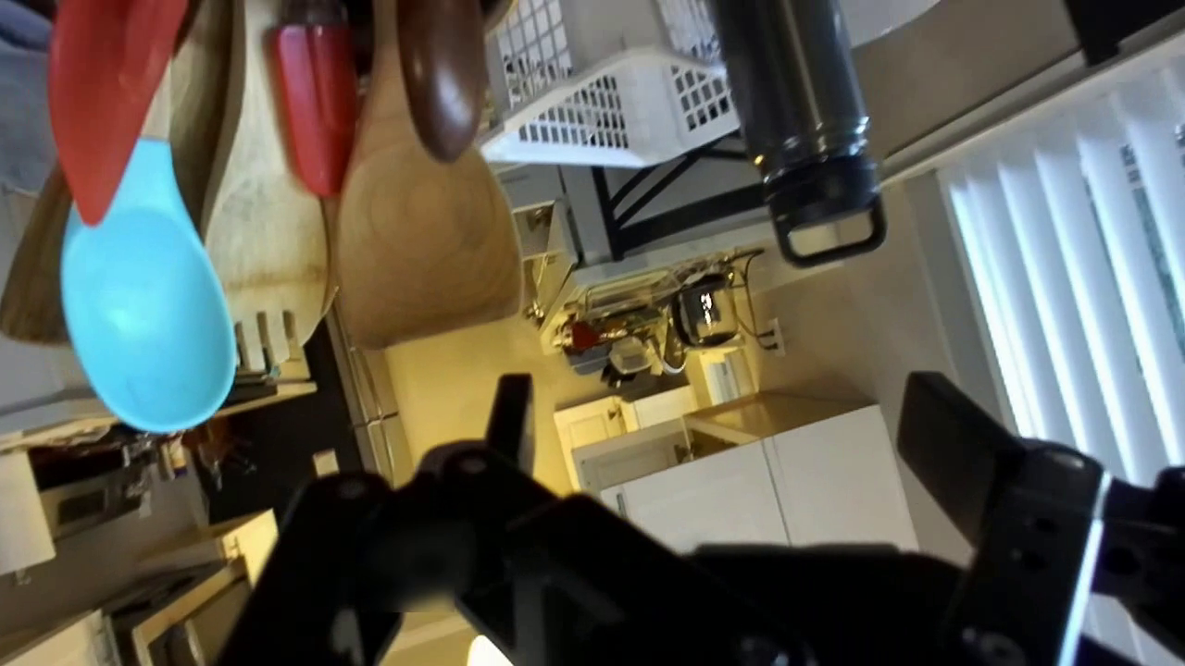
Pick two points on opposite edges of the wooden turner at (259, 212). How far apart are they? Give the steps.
Physical span ≈ 12.7 cm
Edges: (230, 60), (288, 357)
Span in the image = √((288 − 230)² + (357 − 60)²) = 303 px
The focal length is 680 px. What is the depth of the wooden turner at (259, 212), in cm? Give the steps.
Distance = focal length × physical span ÷ span in the image = 680 × 12.7 ÷ 303 = 28.5 cm
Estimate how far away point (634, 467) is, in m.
2.511
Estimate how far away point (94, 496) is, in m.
2.447
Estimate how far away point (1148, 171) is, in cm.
90.4
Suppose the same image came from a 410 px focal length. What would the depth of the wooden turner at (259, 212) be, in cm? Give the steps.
Distance = focal length × physical span ÷ span in the image = 410 × 12.7 ÷ 303 = 17.2 cm
